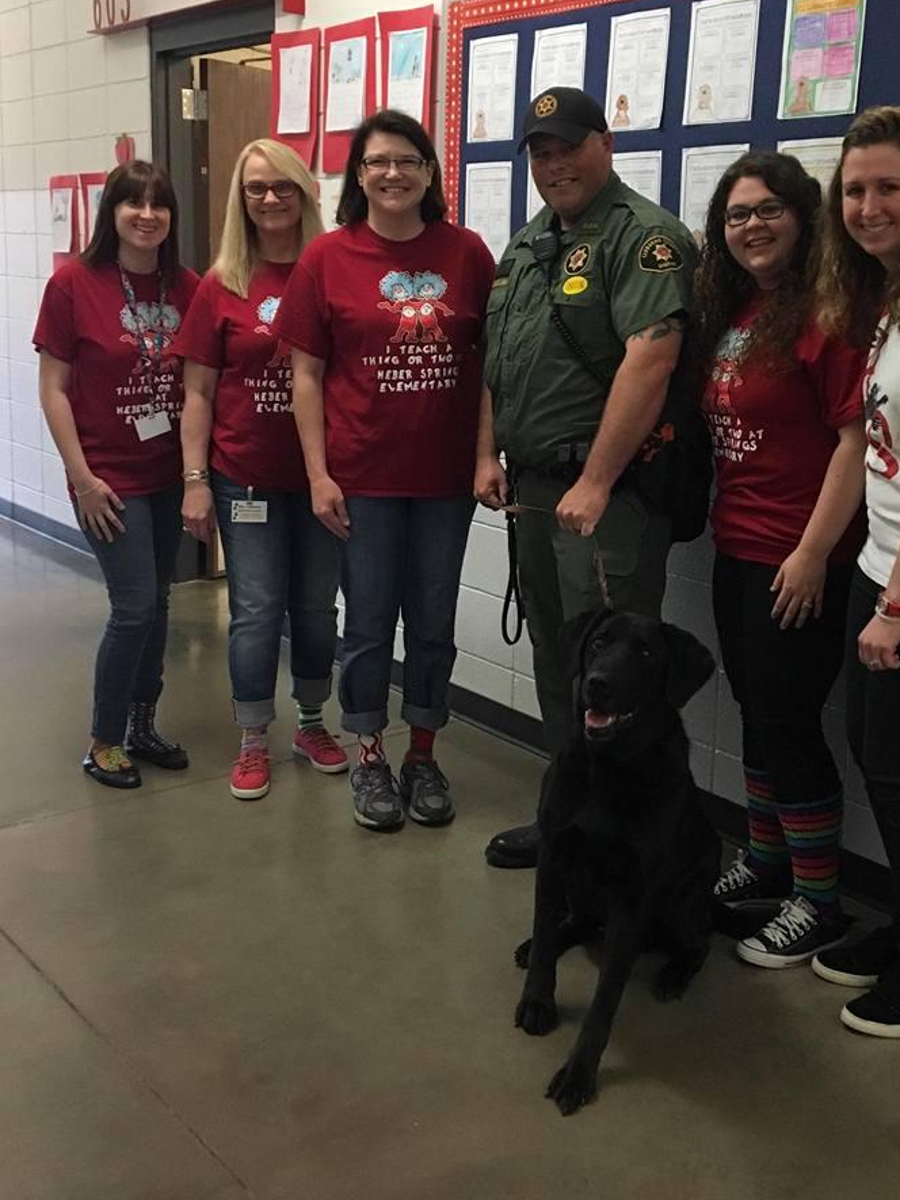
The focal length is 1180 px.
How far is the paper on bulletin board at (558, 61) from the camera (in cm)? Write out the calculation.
Opposite edges: (586, 23), (532, 99)
Physical span: about 22.5 cm
Apparent span = sqrt((586 - 532)^2 + (99 - 23)^2) = 93 px
Depth = focal length * physical span / apparent span = 1180 * 22.5 / 93 = 285.5 cm
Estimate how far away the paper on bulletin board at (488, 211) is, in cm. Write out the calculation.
Opposite edges: (499, 161), (496, 261)
Physical span: about 26.4 cm
Apparent span = sqrt((499 - 496)^2 + (261 - 161)^2) = 100 px
Depth = focal length * physical span / apparent span = 1180 * 26.4 / 100 = 311.5 cm
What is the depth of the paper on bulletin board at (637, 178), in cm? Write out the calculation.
Opposite edges: (656, 150), (656, 203)
Physical span: about 12.2 cm
Apparent span = 203 - 150 = 53 px
Depth = focal length * physical span / apparent span = 1180 * 12.2 / 53 = 271.6 cm
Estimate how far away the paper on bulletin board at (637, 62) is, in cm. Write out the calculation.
Opposite edges: (641, 11), (632, 131)
Physical span: about 27.3 cm
Apparent span = sqrt((641 - 632)^2 + (131 - 11)^2) = 120 px
Depth = focal length * physical span / apparent span = 1180 * 27.3 / 120 = 268.4 cm
